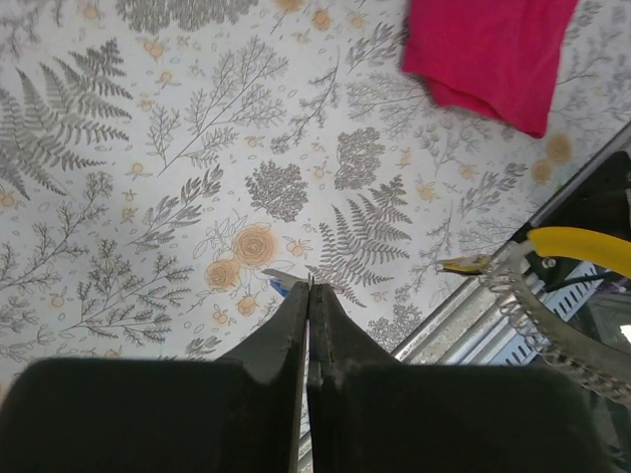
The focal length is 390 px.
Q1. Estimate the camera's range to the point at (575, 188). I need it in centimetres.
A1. Its depth is about 47.8 centimetres.

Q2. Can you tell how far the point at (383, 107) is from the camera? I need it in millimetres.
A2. Roughly 414 millimetres.

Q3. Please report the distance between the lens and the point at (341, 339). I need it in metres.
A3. 0.088 metres or so.

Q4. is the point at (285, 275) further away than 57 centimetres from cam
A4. No

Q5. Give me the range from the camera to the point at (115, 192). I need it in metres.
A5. Roughly 0.347 metres.

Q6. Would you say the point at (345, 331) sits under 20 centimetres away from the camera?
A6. Yes

